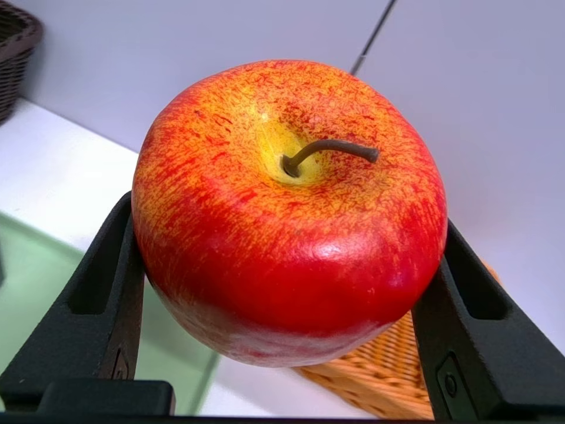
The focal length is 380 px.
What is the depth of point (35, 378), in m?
0.062
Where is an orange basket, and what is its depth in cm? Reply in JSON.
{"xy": [376, 377], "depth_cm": 25.1}
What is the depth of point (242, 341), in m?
0.079
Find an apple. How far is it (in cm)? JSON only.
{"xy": [289, 212], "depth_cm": 7.2}
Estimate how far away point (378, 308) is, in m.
0.071
